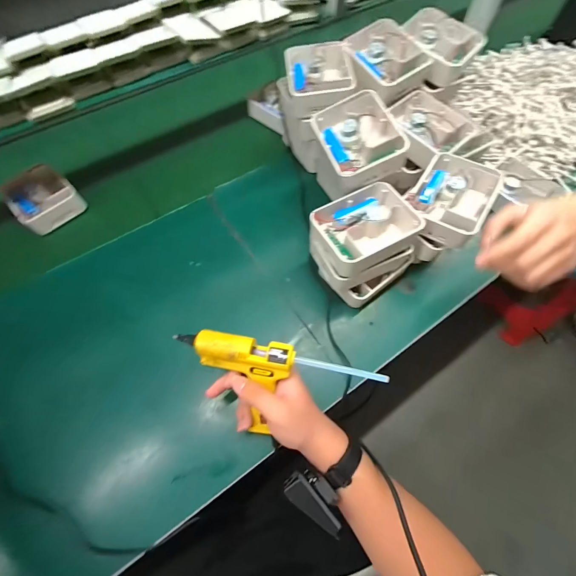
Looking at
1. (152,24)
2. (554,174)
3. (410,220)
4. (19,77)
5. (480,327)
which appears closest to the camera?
(410,220)

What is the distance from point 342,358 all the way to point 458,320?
3.151 ft

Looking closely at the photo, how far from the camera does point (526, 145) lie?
592 mm

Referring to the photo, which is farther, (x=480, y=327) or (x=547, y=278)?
(x=480, y=327)

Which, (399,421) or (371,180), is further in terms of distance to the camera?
(399,421)

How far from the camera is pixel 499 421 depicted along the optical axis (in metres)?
1.055

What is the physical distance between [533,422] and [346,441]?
1.093m

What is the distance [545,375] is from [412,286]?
99.7 cm

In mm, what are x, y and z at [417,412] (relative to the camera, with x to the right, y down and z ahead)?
(501, 478, 1116)

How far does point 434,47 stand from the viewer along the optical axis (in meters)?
0.506

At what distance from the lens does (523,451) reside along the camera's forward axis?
988 millimetres

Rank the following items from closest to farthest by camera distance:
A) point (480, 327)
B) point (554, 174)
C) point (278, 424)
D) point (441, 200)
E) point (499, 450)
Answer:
point (278, 424) < point (441, 200) < point (554, 174) < point (499, 450) < point (480, 327)

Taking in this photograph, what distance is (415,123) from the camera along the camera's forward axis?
477 millimetres

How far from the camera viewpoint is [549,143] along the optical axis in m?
0.592

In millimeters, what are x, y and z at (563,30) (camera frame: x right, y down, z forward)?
(727, -680, 764)

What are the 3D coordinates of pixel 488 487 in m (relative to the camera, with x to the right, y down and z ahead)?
(0.673, 0.671, 0.973)

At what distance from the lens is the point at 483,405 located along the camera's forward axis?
1.090m

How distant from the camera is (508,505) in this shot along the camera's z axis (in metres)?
0.929

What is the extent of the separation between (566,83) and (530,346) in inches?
33.19

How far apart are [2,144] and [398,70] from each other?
84.3cm

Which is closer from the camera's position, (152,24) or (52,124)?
(52,124)

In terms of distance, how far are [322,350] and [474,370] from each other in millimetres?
994

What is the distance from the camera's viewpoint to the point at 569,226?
0.317 meters
